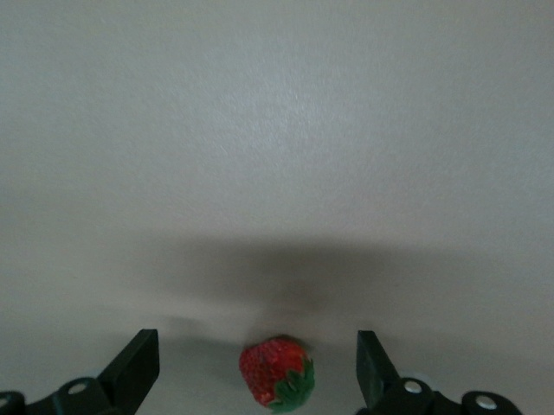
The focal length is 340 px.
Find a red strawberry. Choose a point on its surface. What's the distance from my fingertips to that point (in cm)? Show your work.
Where the fingertips would meet: pixel (258, 337), depth ≈ 16.4 cm
Red strawberry: pixel (275, 367), depth ≈ 15.4 cm
Forward = object depth - fingertip depth = 15.4 - 16.4 = -1.0 cm
Right of the fingertips ≈ 0.8 cm
Down from the fingertips ≈ 1.0 cm
Straight-line distance = √(forward² + right² + down²) = √((-1.0)² + 0.8² + 1.0²) = 1.6 cm
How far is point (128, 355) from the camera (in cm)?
12.4
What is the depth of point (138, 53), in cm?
16.6
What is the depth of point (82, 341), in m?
0.178
